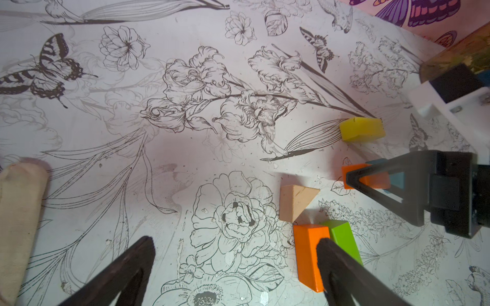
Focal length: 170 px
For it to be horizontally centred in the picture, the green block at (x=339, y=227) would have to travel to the left.
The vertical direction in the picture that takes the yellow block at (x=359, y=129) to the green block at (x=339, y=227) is down.
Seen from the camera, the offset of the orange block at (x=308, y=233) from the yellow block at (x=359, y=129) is 10.9 cm to the left, 11.9 cm down and 7.1 cm back.
